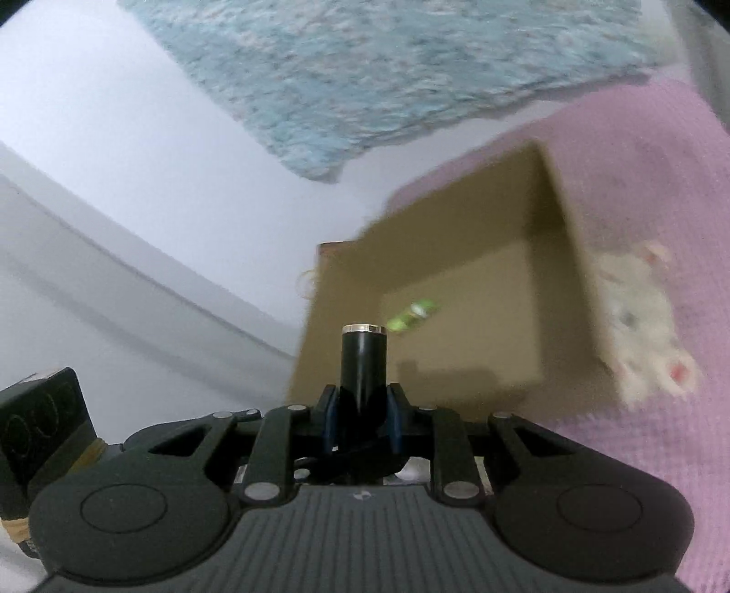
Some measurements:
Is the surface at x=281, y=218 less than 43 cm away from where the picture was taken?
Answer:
No.
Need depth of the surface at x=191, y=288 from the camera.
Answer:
Depth: 91.3 cm.
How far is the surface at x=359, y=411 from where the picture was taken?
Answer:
The depth is 13.2 cm.
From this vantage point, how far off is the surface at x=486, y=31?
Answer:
55.5 cm from the camera.
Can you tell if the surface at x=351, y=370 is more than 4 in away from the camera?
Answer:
Yes.
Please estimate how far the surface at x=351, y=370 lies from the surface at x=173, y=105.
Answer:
About 107.3 cm, straight-line.
